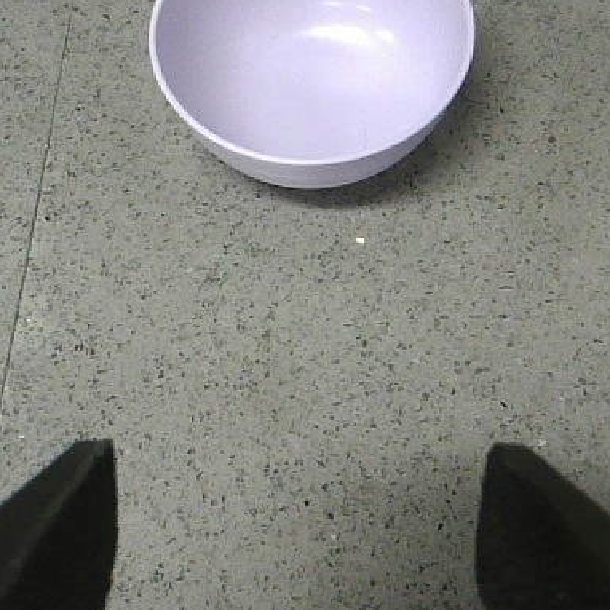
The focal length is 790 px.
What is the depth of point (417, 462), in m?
0.312
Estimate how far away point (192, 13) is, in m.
0.348
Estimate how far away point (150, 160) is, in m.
0.370
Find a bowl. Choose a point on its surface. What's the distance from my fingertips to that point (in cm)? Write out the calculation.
Where the fingertips would meet: at (304, 499), depth ~ 12.0 cm
Bowl: at (310, 59), depth ~ 37.5 cm
Forward = object depth - fingertip depth = 37.5 - 12.0 = 25.5 cm
Right of the fingertips ~ 0.3 cm
Down from the fingertips ~ -14.4 cm
Distance = sqrt(forward**2 + right**2 + down**2) = sqrt(25.5**2 + 0.3**2 + (-14.4)**2) = 29.3 cm
